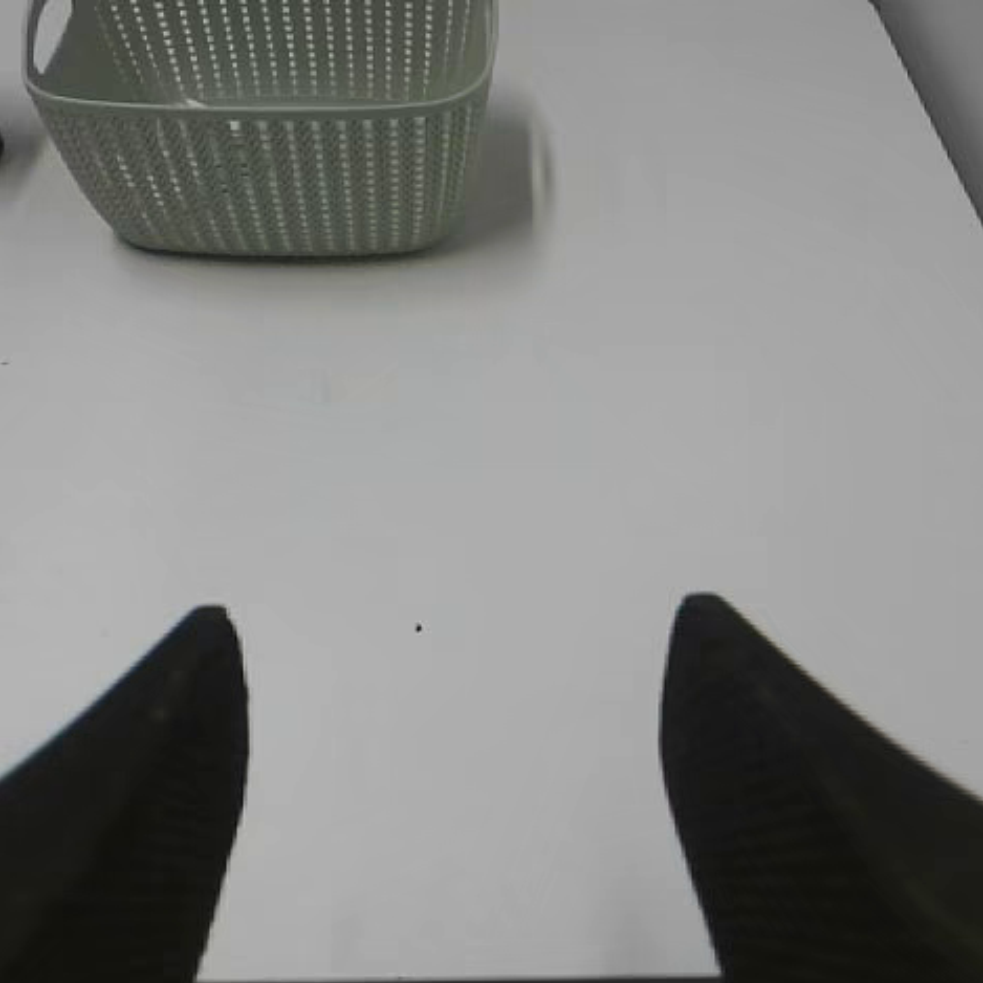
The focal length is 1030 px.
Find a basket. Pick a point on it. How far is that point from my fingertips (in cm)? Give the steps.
Where the fingertips would meet: pixel (459, 680), depth ≈ 12.1 cm
Basket: pixel (225, 126), depth ≈ 42.7 cm
Forward = object depth − fingertip depth = 42.7 − 12.1 = 30.6 cm
Right of the fingertips ≈ -10.0 cm
Down from the fingertips ≈ -16.5 cm
Distance = √(forward² + right² + down²) = √(30.6² + (-10.0)² + (-16.5)²) = 36.2 cm
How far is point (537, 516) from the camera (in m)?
0.405
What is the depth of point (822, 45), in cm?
61.3
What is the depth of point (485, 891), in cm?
32.0
